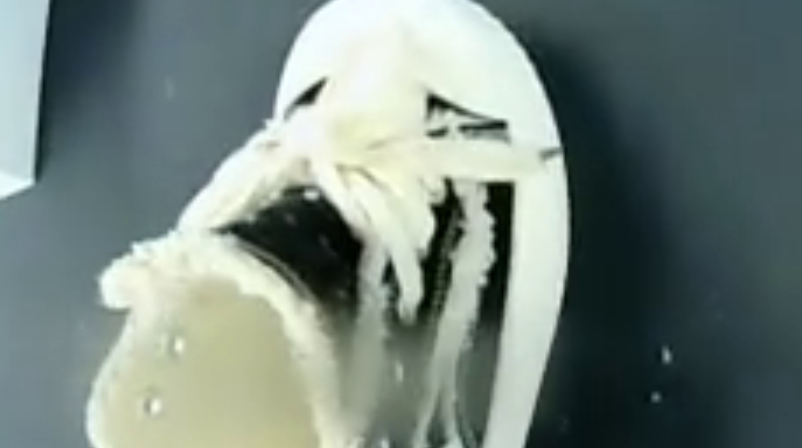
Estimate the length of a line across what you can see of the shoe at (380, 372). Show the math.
Actual size ≈ 12.3 cm
Opposite edges: (122, 319), (534, 405)
Size in the image = √((534 - 122)² + (405 - 319)²) = 421 px
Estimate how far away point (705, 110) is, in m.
0.23
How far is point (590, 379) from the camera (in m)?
0.23
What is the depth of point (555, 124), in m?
0.25
